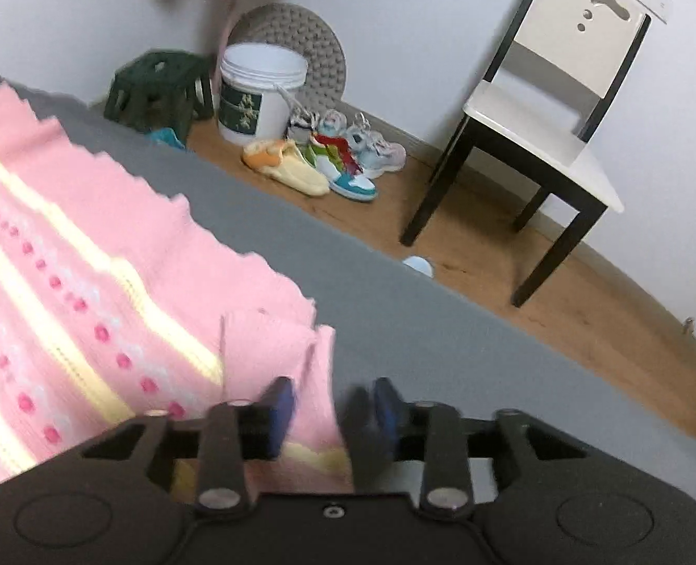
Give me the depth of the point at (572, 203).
75.3 cm or so.
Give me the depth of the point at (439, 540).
4.9 cm or so.
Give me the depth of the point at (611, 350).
105.2 cm or so.
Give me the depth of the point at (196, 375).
14.2 cm or so.
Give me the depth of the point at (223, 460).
6.4 cm or so.
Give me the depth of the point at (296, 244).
20.8 cm or so.
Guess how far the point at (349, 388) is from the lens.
Somewhere near 16.3 cm.
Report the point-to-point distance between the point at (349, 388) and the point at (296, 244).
It's about 8.5 cm.
